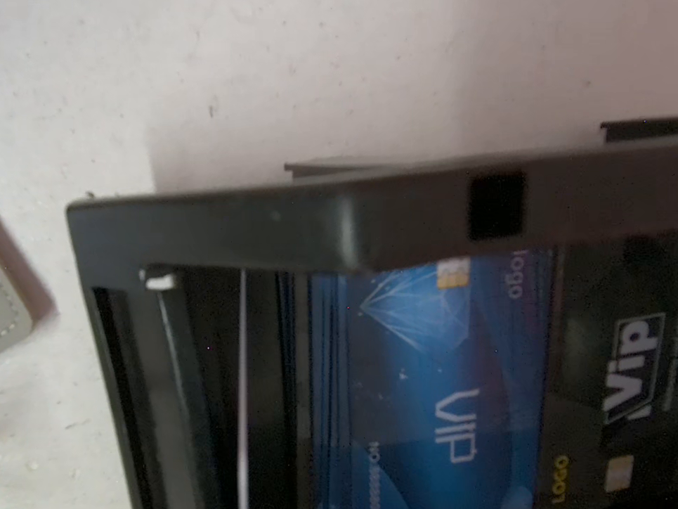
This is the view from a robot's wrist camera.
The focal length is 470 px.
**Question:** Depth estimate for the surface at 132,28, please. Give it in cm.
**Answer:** around 11.0cm

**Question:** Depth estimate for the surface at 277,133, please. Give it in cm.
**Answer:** around 12.6cm

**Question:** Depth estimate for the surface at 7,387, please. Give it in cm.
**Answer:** around 11.3cm

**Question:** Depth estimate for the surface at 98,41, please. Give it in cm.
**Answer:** around 10.8cm

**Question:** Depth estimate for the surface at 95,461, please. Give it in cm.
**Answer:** around 12.4cm

